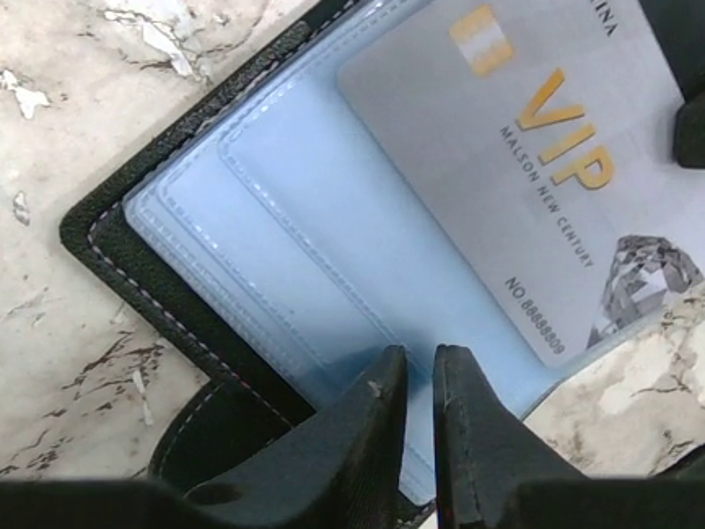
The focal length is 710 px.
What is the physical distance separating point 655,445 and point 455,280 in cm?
9.0

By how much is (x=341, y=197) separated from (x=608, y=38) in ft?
0.20

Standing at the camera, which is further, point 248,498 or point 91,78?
point 91,78

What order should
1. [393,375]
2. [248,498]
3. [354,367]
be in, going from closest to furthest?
[248,498] < [393,375] < [354,367]

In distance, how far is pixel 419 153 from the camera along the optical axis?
0.14 meters

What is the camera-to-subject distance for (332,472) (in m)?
0.08

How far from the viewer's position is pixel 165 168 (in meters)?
0.13

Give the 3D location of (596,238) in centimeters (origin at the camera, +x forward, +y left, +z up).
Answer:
(14.5, -5.2, 0.6)

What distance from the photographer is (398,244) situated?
0.476 ft

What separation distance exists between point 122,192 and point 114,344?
2.9 centimetres

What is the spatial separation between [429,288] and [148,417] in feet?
0.20

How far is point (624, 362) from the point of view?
18.1cm

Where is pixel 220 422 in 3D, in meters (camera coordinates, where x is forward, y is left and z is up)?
(0.145, 0.026, -0.031)

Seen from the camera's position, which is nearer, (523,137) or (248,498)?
(248,498)

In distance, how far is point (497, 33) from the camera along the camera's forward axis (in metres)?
0.13

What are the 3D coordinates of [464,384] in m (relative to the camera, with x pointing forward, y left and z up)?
(0.114, -0.019, -0.020)

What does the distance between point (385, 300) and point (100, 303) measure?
0.176 feet

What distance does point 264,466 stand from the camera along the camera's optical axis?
85 mm

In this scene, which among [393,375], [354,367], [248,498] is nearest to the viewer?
[248,498]

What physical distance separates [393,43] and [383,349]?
62 mm

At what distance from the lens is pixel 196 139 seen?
132 millimetres

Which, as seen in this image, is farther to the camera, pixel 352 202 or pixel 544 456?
pixel 352 202

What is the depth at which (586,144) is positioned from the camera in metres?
0.14
